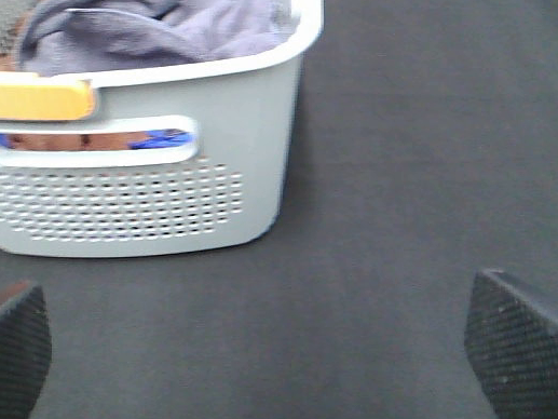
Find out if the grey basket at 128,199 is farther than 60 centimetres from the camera No.
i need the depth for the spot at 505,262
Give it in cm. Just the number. 42.5
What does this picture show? It shows a light grey laundry-style basket holding grey cloth on a dark surface, seen from between the two fingers of a gripper.
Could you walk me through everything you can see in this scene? A pale grey plastic basket with rows of small slots and a yellow-orange handle sits on a dark surface, with grey fabric and some brown and blue items inside it. The rest of the dark surface is mostly bare. Two dark gripper fingers poke in at the lower left and right edges.
